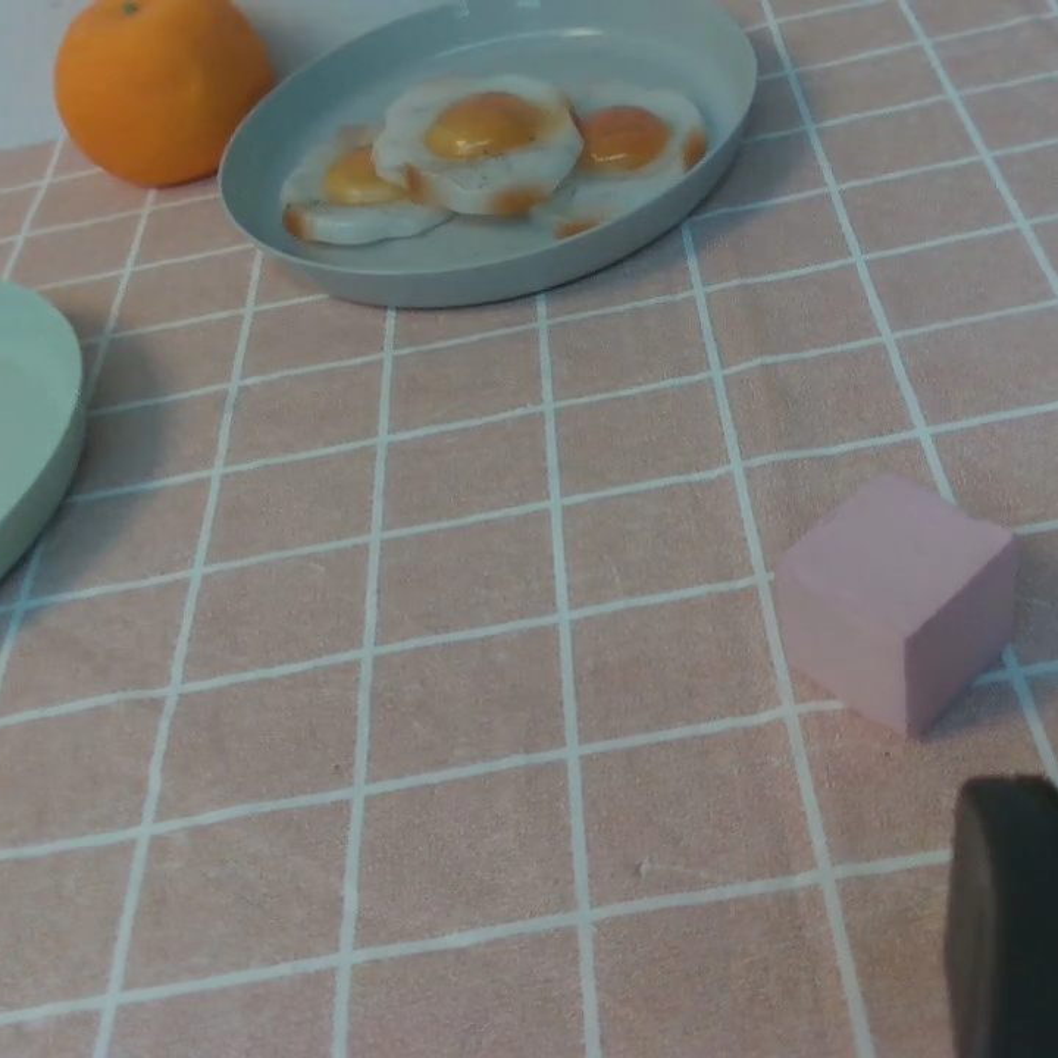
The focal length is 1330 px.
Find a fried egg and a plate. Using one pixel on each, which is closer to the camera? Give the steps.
Fried egg: at (479, 141), depth ≈ 44.3 cm
Plate: at (688, 56), depth ≈ 49.0 cm
Depths: 44.3 < 49.0
Closer to the camera: fried egg
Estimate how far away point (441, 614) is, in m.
0.326
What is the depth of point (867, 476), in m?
0.333
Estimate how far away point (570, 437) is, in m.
0.365
